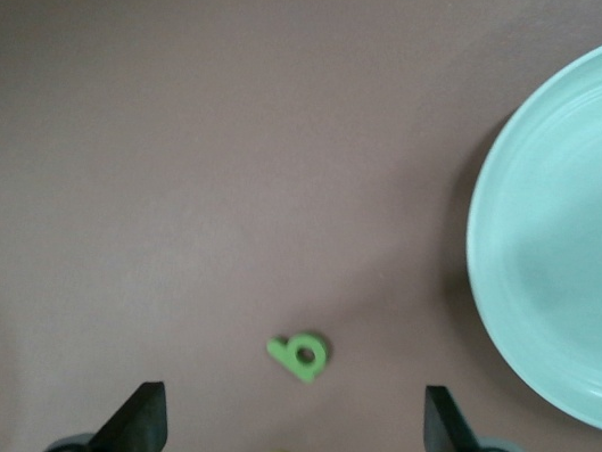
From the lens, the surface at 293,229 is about 0.25 m away.
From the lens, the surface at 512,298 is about 0.22 m away.
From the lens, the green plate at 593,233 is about 0.22 m away.
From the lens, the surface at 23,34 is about 0.27 m away.
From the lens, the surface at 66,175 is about 0.27 m away.
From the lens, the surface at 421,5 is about 0.23 m away.
